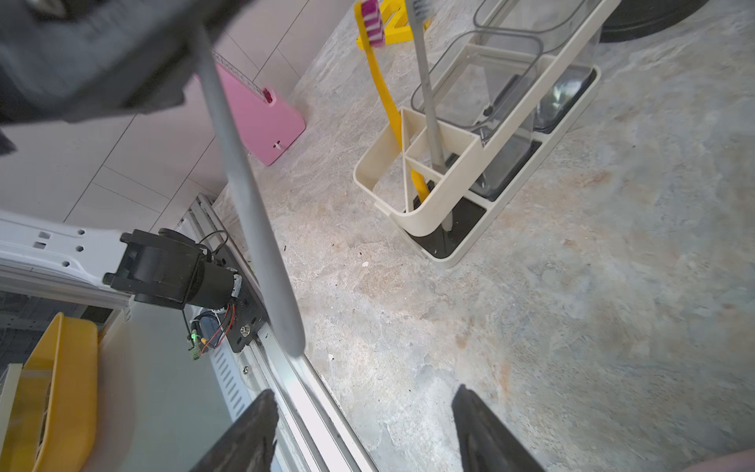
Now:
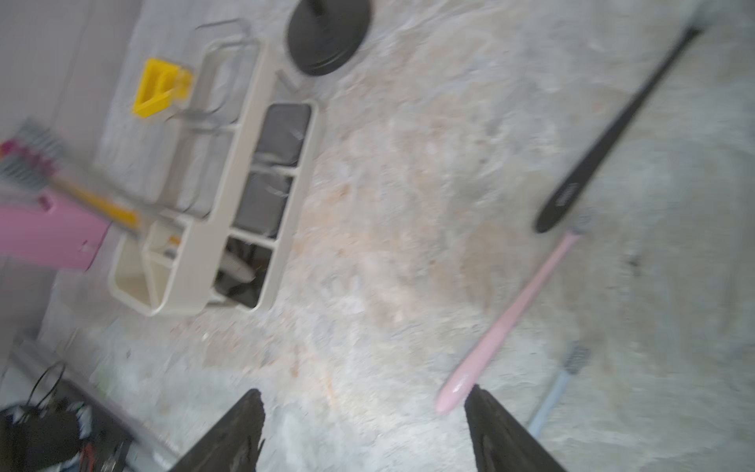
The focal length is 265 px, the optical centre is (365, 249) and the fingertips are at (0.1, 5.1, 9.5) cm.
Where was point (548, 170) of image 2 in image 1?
out of view
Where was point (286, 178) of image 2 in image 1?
[532, 142]
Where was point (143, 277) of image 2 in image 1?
[377, 180]
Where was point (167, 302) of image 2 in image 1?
[421, 209]
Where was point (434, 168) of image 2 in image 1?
out of view
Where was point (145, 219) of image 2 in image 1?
[412, 124]
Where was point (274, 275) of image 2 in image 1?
[473, 237]
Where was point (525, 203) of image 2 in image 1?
out of view
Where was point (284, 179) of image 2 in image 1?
[530, 141]
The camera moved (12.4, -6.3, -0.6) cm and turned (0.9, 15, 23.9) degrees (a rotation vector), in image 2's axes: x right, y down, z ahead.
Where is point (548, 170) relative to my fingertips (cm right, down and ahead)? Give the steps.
Same point in image 1: out of view, so can't triangulate
Depth by eye ≈ 21.5 cm
Right of the camera ≈ 14.9 cm
Down from the camera ≈ -6.1 cm
From the fingertips = (right, down, depth) - fingertips = (14.9, -6.1, 21.5) - (0.1, 5.1, 9.5) = (14.8, -11.2, 12.0) cm
Between the fingers? no
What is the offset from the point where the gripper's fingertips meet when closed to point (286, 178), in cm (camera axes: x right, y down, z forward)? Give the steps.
Same point in image 1: (532, 142)
Lens distortion: small
With the camera's turn undone = (532, 142) rotated by (-0.9, -15, -23.9) degrees = (400, 117)
Shift in x = 400 - 286 = 114 px
Pixels from centre = 400 - 365 = 35 px
Depth = (focal length × move right - pixels from centre × move ahead) / shift = (265 × 12.4 - 35 × (-0.6)) / 114 = (3286 - (-21)) / 114 = 3307 / 114 = 29.0 cm
Right of the camera ≈ -8.7 cm
Down from the camera ≈ -7.3 cm
From the fingertips = (right, down, depth) - fingertips = (-8.7, -7.3, 29.0) - (0.1, 5.1, 9.5) = (-8.8, -12.4, 19.5) cm
Between the fingers? no
